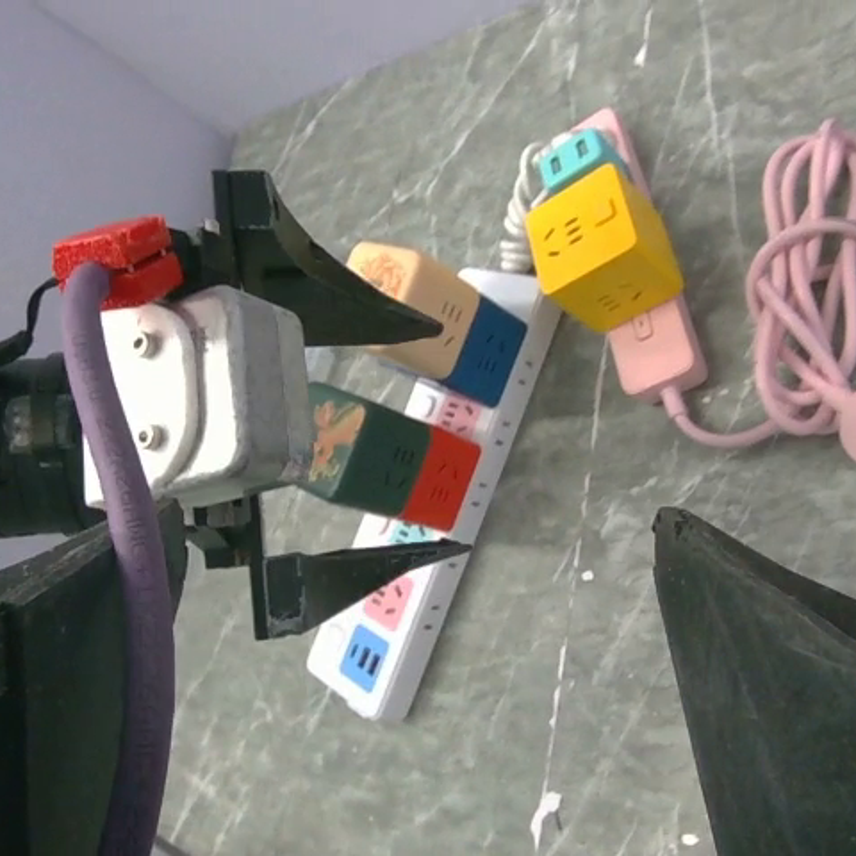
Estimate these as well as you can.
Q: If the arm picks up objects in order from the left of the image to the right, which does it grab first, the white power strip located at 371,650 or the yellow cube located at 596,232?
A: the white power strip
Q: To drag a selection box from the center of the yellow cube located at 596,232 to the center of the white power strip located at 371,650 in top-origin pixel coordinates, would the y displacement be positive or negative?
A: positive
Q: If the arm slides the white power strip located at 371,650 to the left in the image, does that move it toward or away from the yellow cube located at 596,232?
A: away from
